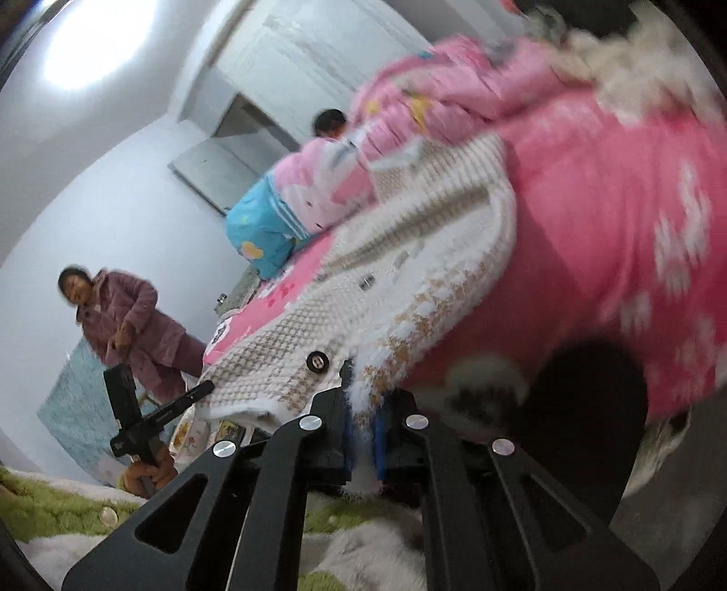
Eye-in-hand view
Next, the distance between the surface at (x=195, y=335) and the surface at (x=246, y=86).
A. 8.5 feet B. 15.8 feet C. 29.3 feet D. 54.5 feet
Answer:
A
is the surface at (x=266, y=160) nearer to camera compared to the surface at (x=246, y=86)
A. Yes B. No
Answer:
B
Next: the surface at (x=215, y=259) or the surface at (x=450, y=524), which is closer to the camera?
A. the surface at (x=215, y=259) B. the surface at (x=450, y=524)
Answer:
B
distance camera the surface at (x=195, y=335)
A. 7.3 feet B. 3.7 feet
Answer:
A
Farther one, the surface at (x=160, y=287) or the surface at (x=150, y=418)?
A. the surface at (x=150, y=418) B. the surface at (x=160, y=287)
Answer:
B
